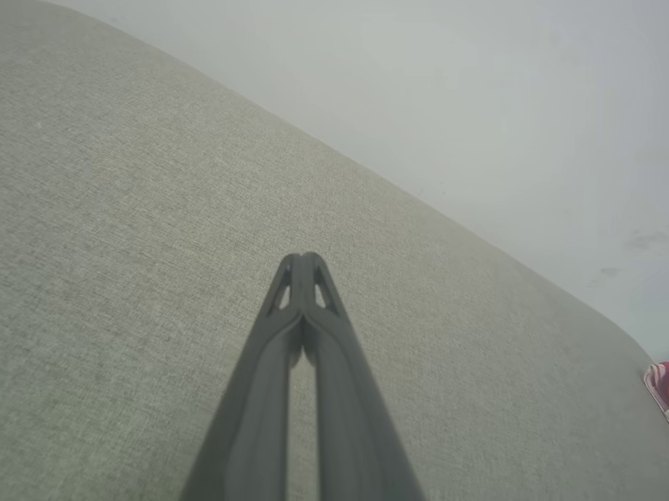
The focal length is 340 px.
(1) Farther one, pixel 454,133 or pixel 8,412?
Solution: pixel 454,133
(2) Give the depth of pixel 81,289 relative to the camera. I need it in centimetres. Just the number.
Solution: 16.7
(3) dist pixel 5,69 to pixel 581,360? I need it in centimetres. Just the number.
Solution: 62.1
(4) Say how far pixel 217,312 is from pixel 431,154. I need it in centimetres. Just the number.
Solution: 56.9
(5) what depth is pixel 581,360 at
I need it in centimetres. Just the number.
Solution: 40.1
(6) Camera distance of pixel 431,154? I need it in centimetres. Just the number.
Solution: 65.7
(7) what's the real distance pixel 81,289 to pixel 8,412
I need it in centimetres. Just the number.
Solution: 6.1
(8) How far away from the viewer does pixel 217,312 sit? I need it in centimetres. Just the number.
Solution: 20.0
